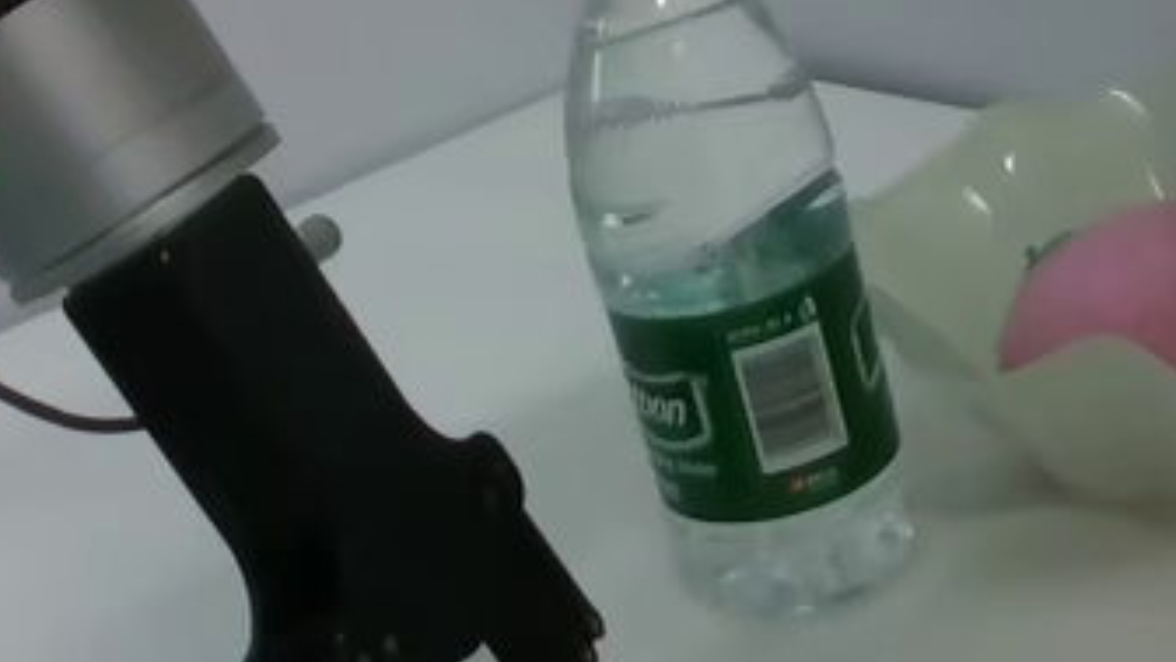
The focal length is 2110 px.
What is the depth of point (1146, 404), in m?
0.447
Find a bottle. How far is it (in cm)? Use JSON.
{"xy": [712, 194], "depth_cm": 44.6}
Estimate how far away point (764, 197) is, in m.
0.447
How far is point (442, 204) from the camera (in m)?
0.883
